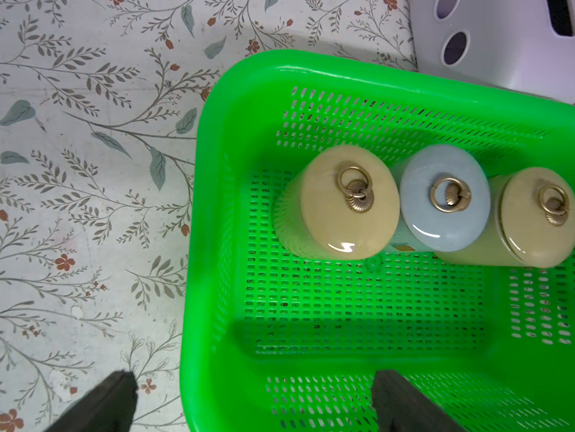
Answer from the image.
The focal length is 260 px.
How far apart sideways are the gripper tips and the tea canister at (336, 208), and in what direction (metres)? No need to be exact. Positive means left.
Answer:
-0.05
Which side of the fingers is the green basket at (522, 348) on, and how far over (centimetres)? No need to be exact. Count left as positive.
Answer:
-28
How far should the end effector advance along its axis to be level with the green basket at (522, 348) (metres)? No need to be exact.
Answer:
0.14
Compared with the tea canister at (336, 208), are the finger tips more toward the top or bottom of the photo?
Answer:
bottom
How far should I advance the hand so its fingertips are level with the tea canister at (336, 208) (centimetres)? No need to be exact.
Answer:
11
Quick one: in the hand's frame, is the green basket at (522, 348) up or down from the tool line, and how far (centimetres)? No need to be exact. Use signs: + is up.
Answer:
-14
